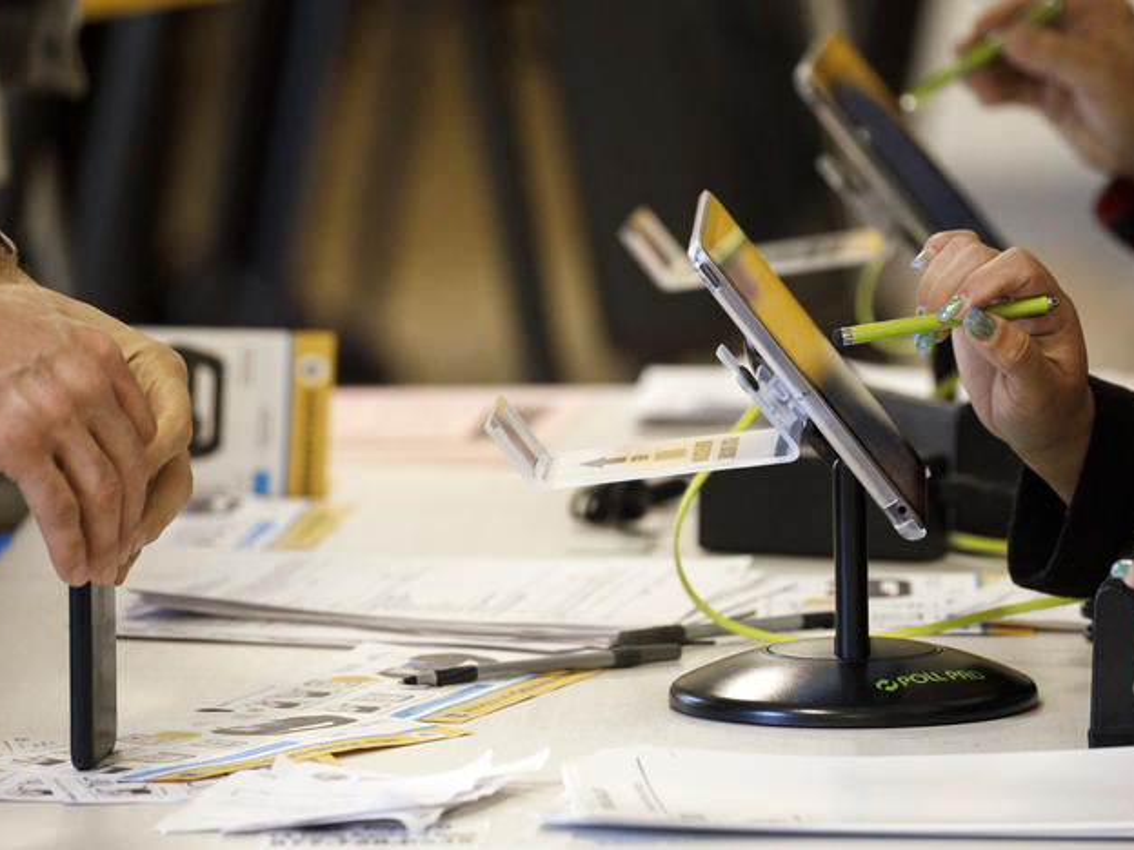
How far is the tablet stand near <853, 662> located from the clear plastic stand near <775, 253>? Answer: Around 0.64 metres.
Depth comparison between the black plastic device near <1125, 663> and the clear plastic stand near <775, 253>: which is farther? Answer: The clear plastic stand is further away.
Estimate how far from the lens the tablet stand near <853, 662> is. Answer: 1.45 metres.
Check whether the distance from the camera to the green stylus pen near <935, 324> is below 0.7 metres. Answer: nope
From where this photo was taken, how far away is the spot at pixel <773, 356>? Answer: Its depth is about 1.35 metres.
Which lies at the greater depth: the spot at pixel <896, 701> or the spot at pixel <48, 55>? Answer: Looks like the spot at pixel <48, 55>.
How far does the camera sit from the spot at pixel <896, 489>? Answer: 1.40 metres or so.
